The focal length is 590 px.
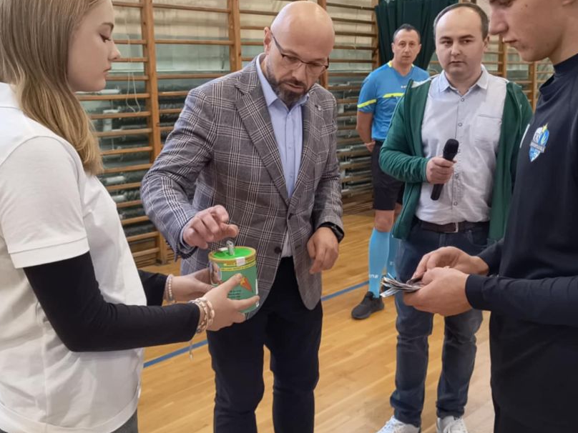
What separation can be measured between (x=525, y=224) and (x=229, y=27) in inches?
170

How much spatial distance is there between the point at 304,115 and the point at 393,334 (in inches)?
77.4

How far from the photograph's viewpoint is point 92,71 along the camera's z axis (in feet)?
3.25

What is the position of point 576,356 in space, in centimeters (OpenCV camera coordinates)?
(51, 25, 108)

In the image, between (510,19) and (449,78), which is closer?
(510,19)

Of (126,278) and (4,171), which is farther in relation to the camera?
(126,278)

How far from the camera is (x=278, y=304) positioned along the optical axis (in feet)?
5.63

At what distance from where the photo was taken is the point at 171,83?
4731 millimetres

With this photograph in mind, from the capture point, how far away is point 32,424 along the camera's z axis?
0.99m

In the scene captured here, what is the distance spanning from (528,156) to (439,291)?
12.2 inches

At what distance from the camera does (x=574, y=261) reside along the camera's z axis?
1.03 metres

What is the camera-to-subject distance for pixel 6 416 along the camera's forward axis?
1.01 meters

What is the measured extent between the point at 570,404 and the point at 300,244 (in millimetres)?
800

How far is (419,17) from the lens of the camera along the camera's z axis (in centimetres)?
587

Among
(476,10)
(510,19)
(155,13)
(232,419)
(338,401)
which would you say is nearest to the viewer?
(510,19)

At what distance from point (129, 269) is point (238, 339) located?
2.15 ft

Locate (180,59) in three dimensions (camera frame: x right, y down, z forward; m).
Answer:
(-0.91, -1.32, 4.82)

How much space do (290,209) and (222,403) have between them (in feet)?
1.92

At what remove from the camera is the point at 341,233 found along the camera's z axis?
180 cm

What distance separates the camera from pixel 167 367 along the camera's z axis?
2.99 meters

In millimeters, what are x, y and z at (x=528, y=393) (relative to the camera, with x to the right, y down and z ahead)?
(447, 328, 1145)

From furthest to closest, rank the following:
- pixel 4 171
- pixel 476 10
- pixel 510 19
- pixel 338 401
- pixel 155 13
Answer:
pixel 155 13, pixel 338 401, pixel 476 10, pixel 510 19, pixel 4 171

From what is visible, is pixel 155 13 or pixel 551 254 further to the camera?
pixel 155 13
